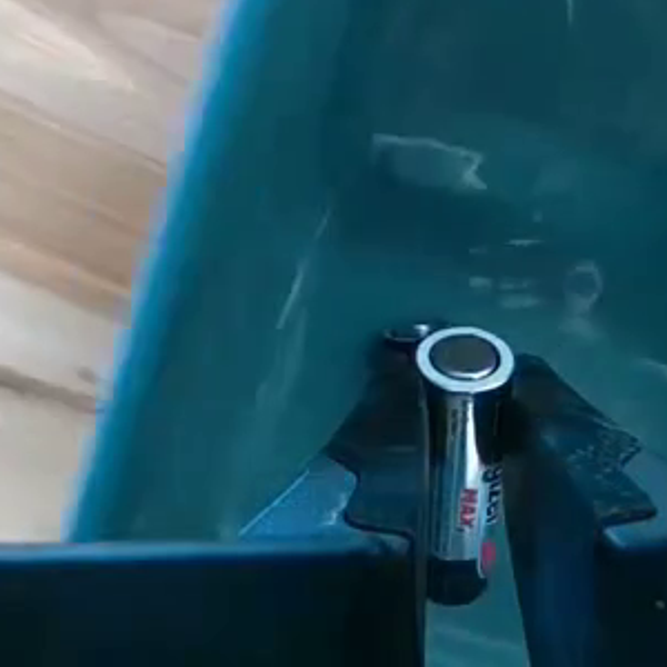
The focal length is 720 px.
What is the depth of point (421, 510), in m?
0.064
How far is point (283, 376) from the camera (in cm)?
14.6
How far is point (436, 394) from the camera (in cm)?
9.1
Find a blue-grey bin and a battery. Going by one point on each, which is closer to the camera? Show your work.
Blue-grey bin: pixel (643, 114), depth: about 14.5 cm
Battery: pixel (461, 354), depth: about 9.7 cm
Compare the depths: 9.7 < 14.5
Answer: battery
